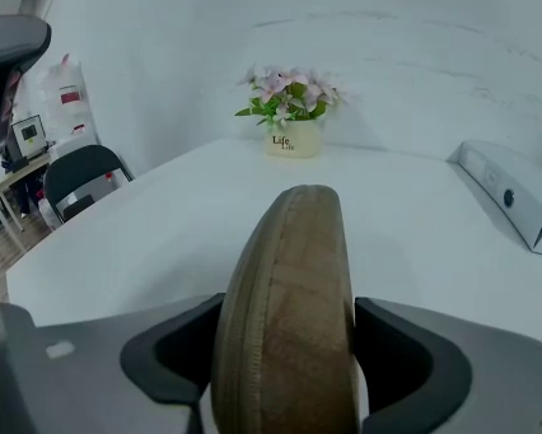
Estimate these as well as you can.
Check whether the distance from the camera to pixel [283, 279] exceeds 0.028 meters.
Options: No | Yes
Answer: Yes
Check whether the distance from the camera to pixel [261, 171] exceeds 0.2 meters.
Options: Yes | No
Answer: Yes
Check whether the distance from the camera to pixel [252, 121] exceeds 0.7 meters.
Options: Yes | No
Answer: No
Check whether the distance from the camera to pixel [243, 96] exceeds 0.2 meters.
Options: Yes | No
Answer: Yes
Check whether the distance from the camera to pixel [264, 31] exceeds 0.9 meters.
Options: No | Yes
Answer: No
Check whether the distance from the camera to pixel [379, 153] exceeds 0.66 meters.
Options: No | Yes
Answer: No
